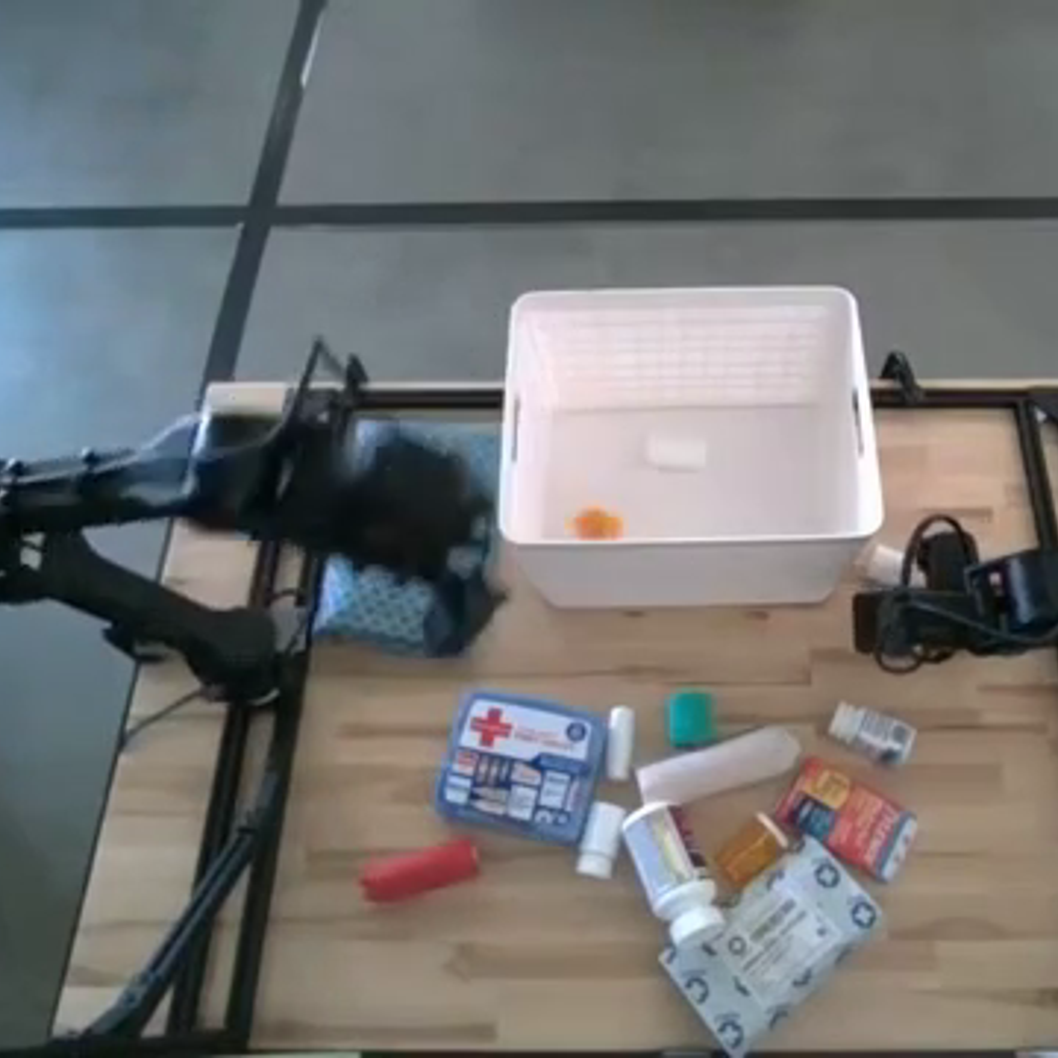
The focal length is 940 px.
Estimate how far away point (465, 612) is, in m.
0.666
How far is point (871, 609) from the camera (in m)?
0.921
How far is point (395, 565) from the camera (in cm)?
68.4
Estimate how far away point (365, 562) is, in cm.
66.8
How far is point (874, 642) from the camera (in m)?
0.921
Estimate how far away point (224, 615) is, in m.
0.893
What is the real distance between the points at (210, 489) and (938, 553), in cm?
65.2
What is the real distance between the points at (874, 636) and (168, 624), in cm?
65.4
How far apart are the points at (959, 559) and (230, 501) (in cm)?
65.9
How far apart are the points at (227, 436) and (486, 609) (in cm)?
20.7
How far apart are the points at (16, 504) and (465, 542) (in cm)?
31.7
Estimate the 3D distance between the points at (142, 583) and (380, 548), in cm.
28.9
